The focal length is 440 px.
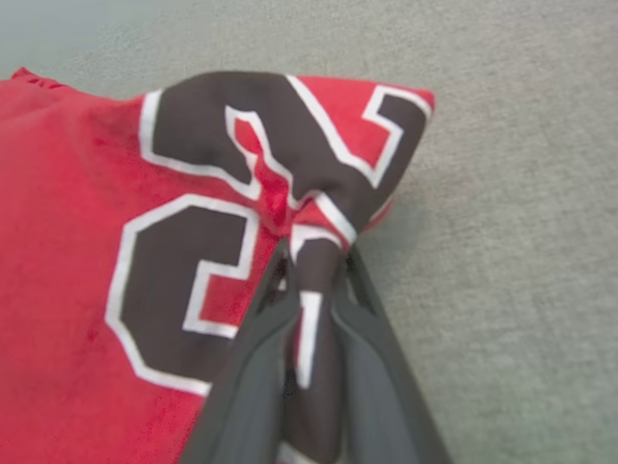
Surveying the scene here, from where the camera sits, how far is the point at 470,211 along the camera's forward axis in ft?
0.418

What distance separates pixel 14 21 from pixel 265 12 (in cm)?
62.0

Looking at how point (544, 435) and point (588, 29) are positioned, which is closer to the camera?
point (544, 435)

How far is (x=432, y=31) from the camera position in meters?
0.184

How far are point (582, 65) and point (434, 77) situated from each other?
0.051m

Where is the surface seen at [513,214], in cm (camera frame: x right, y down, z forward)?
(5.8, -0.5, 12.3)

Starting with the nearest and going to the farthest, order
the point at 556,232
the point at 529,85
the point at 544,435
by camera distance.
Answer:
1. the point at 544,435
2. the point at 556,232
3. the point at 529,85

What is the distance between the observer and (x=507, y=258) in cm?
11.7

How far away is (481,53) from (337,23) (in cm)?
7.6

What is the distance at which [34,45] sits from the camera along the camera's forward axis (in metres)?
0.336

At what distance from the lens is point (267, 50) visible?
0.213m

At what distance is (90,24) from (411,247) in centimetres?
31.9

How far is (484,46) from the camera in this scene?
16.8 centimetres

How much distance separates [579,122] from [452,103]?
1.62 inches

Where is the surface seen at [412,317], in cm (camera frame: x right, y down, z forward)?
(2.7, 2.2, 11.5)

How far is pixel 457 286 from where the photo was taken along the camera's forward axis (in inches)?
4.57

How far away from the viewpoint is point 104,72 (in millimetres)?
254

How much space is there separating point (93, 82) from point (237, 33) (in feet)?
0.290

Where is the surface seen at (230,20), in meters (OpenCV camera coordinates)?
(-0.045, -0.120, 0.248)

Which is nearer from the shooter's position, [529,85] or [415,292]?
[415,292]

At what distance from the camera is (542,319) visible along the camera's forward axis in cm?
10.6

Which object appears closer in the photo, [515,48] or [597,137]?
[597,137]

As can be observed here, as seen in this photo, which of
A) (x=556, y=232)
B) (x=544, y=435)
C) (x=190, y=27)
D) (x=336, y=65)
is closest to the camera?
(x=544, y=435)
